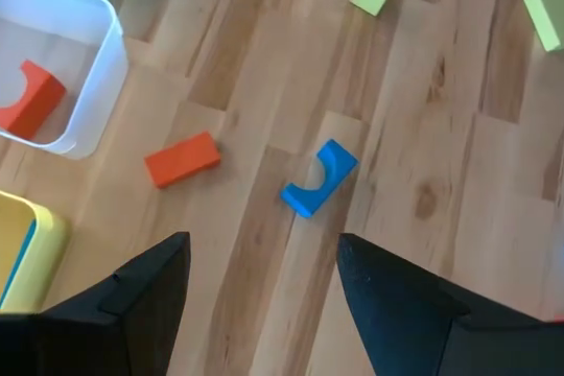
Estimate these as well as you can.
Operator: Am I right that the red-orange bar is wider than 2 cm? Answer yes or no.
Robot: Yes
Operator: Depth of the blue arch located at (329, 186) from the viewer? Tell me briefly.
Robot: I'd say 27.2 cm.
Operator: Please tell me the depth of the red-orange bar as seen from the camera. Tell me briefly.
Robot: 29.0 cm or so.
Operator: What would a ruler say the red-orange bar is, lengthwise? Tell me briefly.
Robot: around 6.2 cm
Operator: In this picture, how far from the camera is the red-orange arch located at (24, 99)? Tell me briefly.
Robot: 28.0 cm.
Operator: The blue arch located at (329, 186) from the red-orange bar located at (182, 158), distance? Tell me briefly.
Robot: Around 12.5 cm, point to point.
